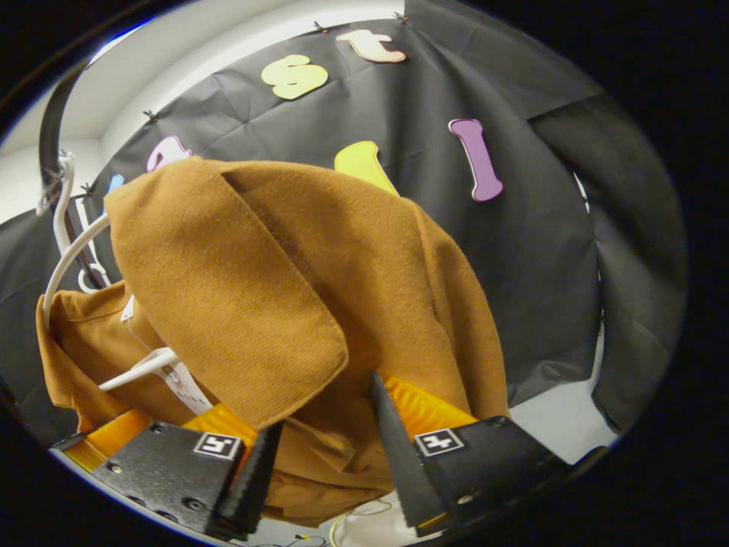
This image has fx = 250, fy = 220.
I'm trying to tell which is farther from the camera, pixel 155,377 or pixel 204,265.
pixel 155,377

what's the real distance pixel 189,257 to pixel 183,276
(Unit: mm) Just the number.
8

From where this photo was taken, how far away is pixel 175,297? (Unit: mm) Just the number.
61

